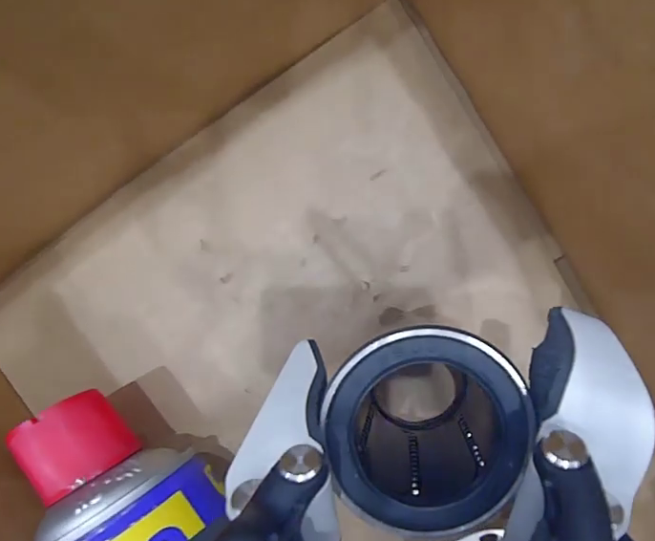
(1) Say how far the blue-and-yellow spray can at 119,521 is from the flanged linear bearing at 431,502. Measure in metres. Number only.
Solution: 0.094
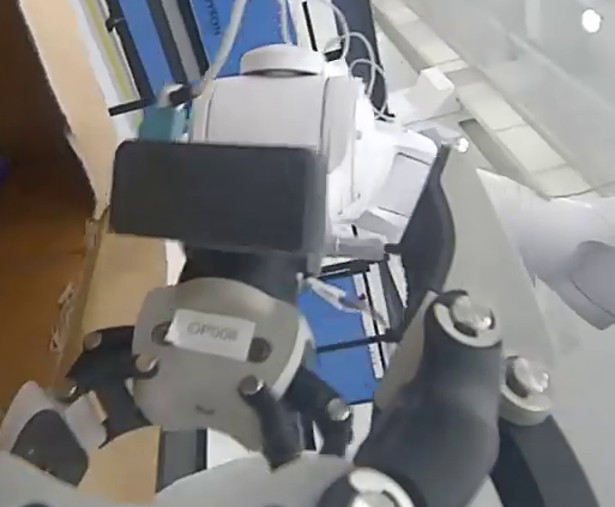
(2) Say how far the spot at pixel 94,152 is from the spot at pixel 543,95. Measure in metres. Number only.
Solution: 6.248
